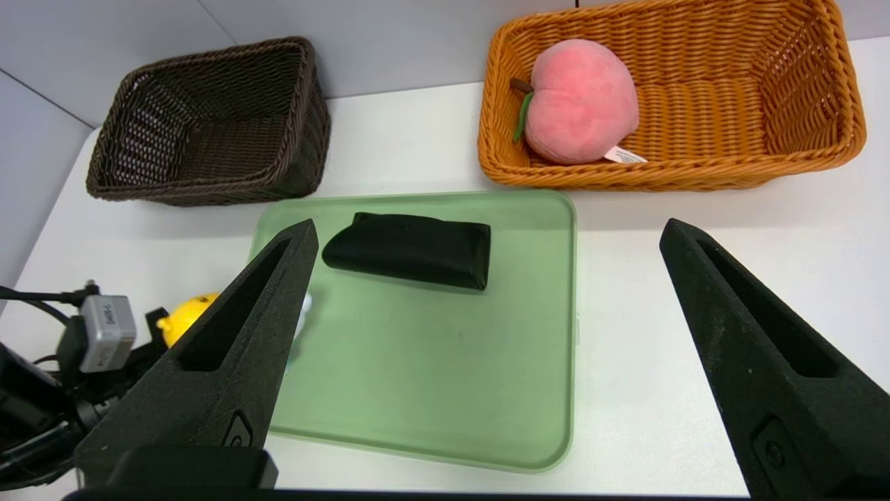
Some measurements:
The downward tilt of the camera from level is 61°.
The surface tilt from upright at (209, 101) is 10°.
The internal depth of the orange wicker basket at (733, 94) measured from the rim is 77 millimeters.
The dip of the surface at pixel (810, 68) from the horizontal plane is 70°.
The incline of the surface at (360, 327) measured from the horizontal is 0°.
